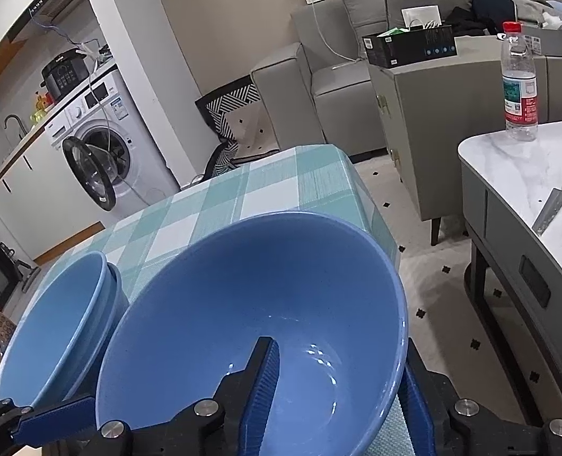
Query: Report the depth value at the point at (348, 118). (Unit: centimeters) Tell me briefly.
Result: 120.3 centimetres, roughly.
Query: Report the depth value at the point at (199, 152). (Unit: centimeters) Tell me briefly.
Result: 177.0 centimetres, roughly.
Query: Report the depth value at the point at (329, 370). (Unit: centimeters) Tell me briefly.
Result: 16.3 centimetres, roughly.
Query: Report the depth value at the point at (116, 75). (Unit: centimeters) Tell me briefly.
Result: 135.2 centimetres, roughly.
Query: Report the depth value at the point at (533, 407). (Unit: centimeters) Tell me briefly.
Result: 39.7 centimetres, roughly.
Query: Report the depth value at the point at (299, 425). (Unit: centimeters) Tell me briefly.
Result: 15.0 centimetres, roughly.
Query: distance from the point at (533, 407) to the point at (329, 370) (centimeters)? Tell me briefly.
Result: Best guess: 55.5 centimetres.
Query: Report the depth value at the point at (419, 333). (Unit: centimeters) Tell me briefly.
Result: Maybe 64.9 centimetres.
